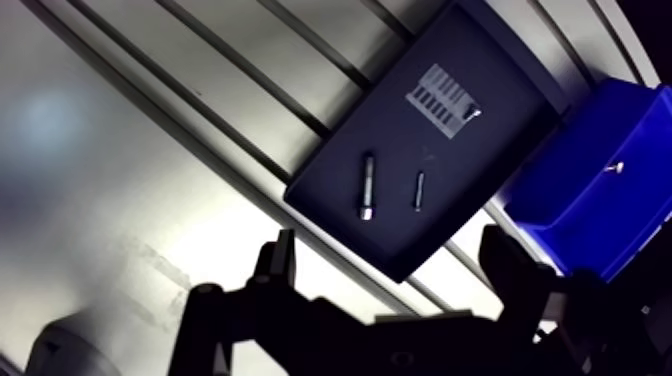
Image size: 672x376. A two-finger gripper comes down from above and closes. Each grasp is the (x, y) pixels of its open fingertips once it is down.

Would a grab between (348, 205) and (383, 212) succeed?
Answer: Yes

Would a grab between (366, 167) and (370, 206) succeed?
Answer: No

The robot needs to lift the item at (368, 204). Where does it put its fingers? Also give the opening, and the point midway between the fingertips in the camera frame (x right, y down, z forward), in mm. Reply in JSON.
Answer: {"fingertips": [[347, 186], [389, 188]], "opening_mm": 34, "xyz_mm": [37, -3, 304]}

